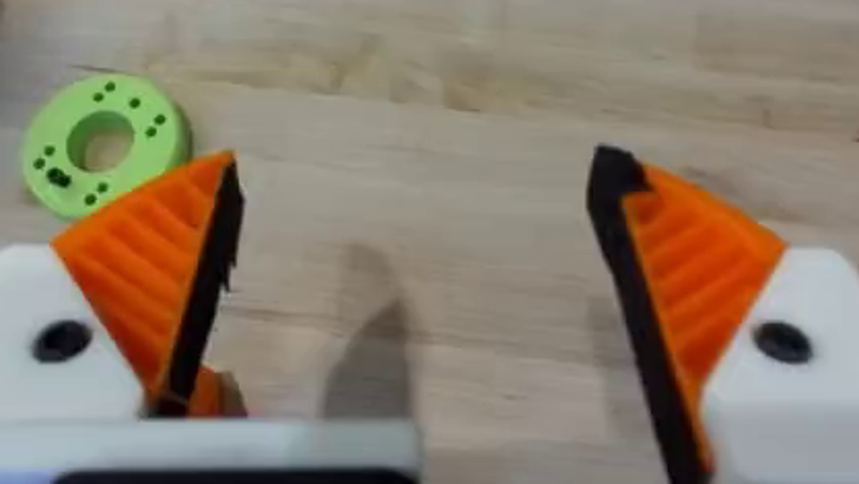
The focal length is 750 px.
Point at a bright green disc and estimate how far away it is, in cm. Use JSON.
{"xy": [110, 106], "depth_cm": 42.9}
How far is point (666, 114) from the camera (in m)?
0.445
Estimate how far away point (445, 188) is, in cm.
42.8
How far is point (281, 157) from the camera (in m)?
0.437
